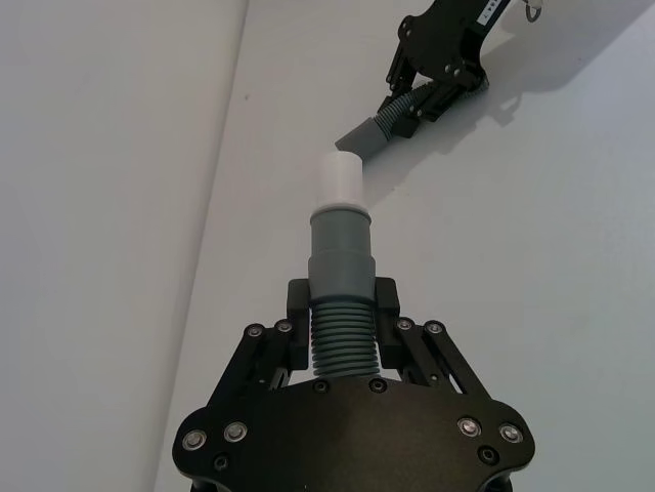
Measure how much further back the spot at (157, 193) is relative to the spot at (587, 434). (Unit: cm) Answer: 20.9
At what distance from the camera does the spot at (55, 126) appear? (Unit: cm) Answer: 30.4
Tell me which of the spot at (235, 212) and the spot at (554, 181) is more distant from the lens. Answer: spot at (235, 212)
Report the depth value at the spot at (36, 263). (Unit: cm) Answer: 27.4
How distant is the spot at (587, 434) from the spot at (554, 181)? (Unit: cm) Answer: 16.2
